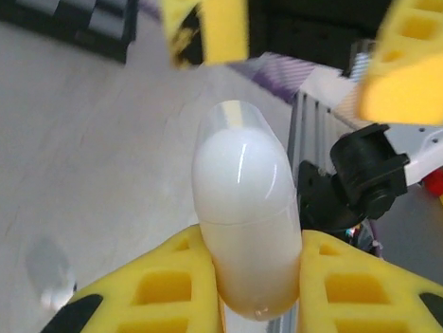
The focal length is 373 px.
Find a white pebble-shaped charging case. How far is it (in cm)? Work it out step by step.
Position in the image: (242, 197)
Edges: (197, 216), (297, 203)
Span in pixels = √((297 - 197)² + (216 - 203)²) = 101 px
True span ≈ 2.0 cm
Depth = focal length × true span / span in pixels = 373 × 2.0 / 101 = 7.4 cm
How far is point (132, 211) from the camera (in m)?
0.359
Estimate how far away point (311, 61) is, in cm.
19.9
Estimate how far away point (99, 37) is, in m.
0.467
